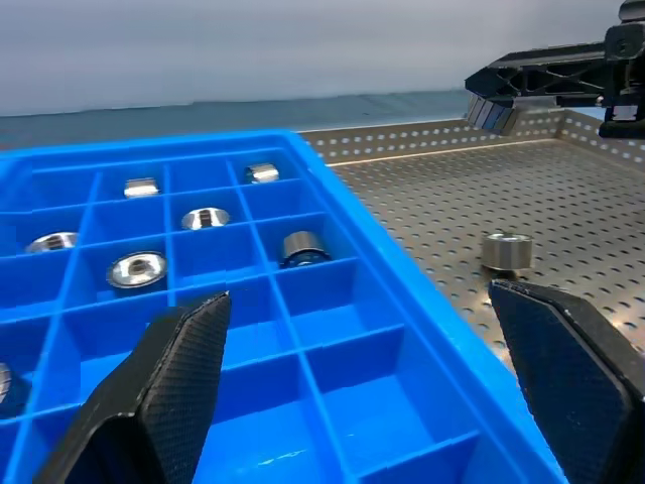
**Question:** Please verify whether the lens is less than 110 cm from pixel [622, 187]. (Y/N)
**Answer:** Y

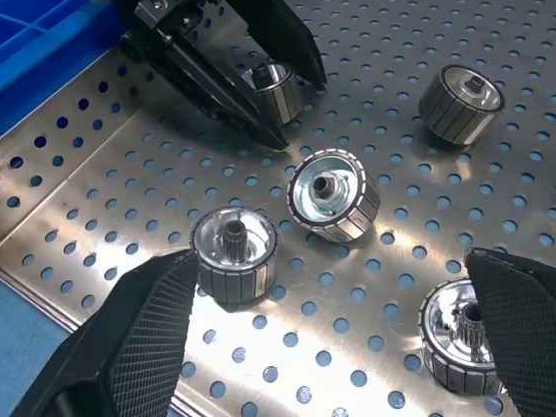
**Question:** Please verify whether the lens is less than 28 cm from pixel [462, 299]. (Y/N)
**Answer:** Y

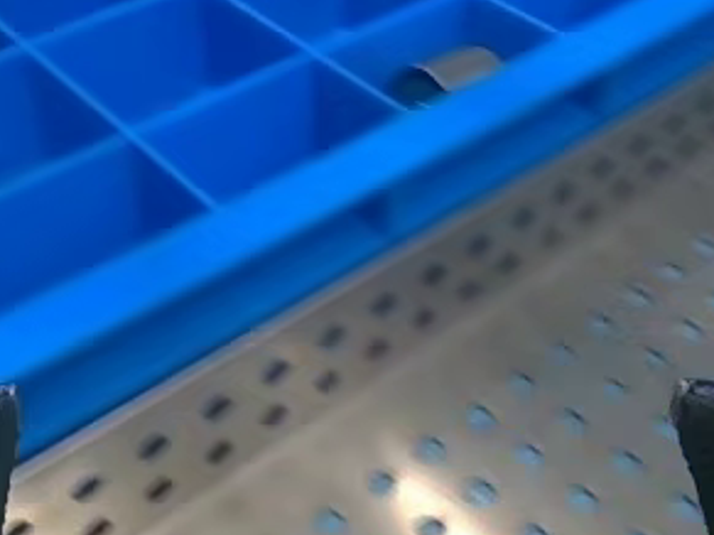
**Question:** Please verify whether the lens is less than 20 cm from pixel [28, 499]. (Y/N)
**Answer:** Y

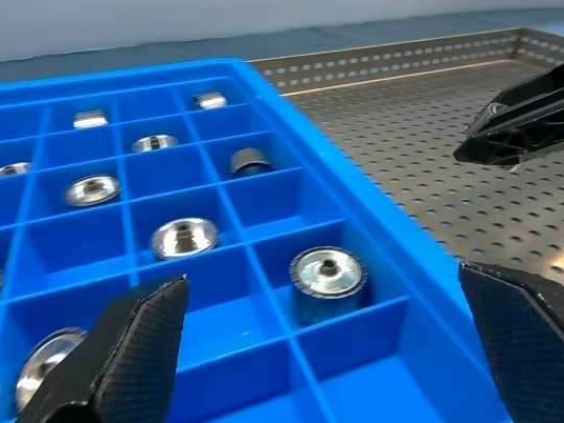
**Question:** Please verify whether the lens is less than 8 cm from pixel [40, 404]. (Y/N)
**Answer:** Y

